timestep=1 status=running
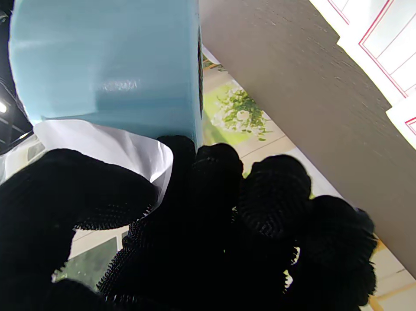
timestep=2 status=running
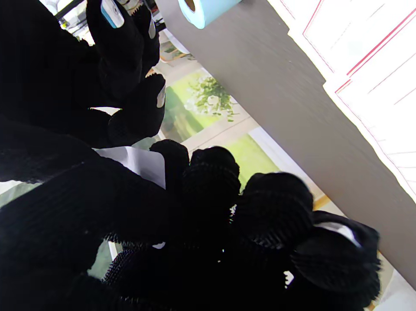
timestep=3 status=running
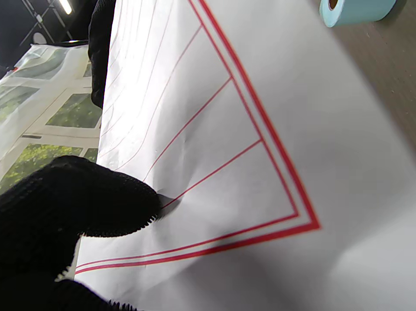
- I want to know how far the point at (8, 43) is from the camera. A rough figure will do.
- ~2177 millimeters.
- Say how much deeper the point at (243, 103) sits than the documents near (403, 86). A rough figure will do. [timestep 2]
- ~445 millimeters.
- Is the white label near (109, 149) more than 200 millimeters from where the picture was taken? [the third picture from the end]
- No.
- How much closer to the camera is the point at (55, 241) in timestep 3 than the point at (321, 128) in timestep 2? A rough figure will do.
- 302 millimeters.
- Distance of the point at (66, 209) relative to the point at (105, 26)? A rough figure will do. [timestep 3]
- ~186 millimeters.
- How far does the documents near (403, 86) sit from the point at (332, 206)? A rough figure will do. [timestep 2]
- ~351 millimeters.
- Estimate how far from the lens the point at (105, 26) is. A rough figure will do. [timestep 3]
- ~192 millimeters.
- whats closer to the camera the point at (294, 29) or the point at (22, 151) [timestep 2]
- The point at (22, 151).
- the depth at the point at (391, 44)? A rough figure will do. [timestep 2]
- ~160 millimeters.
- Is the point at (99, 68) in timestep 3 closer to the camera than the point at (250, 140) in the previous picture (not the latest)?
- Yes.
